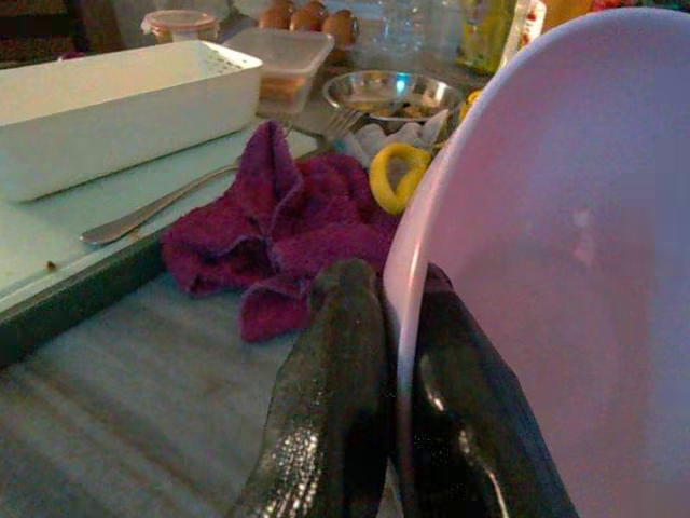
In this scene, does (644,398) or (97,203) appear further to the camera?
(97,203)

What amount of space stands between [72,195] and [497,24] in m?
0.444

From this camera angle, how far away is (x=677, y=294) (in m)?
0.141

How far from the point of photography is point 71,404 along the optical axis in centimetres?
17.5

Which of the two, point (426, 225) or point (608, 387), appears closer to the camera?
point (426, 225)

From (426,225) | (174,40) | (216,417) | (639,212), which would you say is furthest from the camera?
(174,40)

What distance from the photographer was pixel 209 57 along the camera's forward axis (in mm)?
346

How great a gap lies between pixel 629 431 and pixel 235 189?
0.665 ft

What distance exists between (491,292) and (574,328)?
0.034 m

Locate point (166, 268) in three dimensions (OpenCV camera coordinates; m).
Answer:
(-0.098, 0.009, 0.234)

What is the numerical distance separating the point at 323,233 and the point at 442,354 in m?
0.157

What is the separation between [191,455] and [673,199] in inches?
7.30

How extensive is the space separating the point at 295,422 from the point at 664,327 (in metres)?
0.141

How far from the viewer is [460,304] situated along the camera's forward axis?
0.228 feet

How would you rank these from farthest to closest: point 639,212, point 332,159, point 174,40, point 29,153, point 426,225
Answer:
point 174,40 → point 332,159 → point 29,153 → point 639,212 → point 426,225

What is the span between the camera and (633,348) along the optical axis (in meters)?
0.143

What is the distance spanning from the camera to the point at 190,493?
150 mm

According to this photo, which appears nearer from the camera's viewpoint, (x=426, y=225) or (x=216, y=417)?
(x=426, y=225)

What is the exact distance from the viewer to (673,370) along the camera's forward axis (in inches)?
5.46

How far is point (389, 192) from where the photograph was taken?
23.2 centimetres

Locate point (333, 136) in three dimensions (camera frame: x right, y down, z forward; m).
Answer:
(-0.010, -0.088, 0.333)

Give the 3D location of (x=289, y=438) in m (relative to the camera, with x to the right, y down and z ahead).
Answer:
(-0.007, 0.024, 0.055)

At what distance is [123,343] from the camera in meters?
0.198
